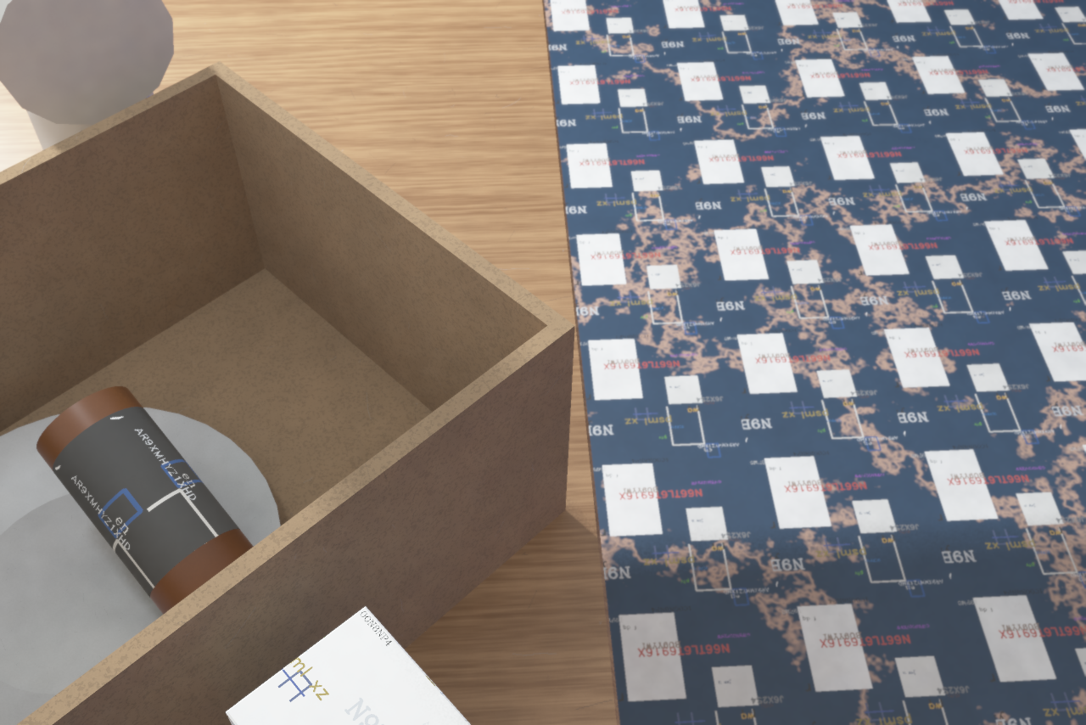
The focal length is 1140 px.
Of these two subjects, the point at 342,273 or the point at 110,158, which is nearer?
the point at 110,158

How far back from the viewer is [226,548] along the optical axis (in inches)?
23.08

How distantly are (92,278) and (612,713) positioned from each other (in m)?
0.408

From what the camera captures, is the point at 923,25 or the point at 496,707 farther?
the point at 923,25

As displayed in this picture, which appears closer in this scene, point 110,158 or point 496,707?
point 496,707

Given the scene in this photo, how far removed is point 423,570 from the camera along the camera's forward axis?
0.592m

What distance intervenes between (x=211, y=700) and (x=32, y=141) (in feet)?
1.879

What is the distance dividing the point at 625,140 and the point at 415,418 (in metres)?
1.267

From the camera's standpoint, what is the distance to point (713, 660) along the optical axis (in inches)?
51.94

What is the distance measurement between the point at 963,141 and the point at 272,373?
4.969 feet

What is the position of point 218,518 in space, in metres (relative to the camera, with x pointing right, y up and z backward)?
(-0.171, -0.082, -0.597)

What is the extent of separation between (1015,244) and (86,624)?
153.6 cm

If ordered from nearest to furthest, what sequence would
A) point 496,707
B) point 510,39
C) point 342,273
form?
point 496,707 < point 342,273 < point 510,39

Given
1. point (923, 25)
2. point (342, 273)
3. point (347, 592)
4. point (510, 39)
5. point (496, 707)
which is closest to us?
point (347, 592)

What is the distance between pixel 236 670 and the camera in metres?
0.508

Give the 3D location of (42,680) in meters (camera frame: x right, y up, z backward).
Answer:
(-0.269, -0.171, -0.610)

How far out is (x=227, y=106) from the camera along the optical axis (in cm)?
69.6

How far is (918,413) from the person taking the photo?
1.551 meters

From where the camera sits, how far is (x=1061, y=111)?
6.465 ft

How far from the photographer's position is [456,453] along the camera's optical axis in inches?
21.44

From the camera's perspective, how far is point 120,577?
0.650m

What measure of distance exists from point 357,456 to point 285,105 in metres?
0.363

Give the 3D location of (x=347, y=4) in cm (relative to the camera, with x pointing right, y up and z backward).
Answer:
(-17.7, 32.3, -102.6)
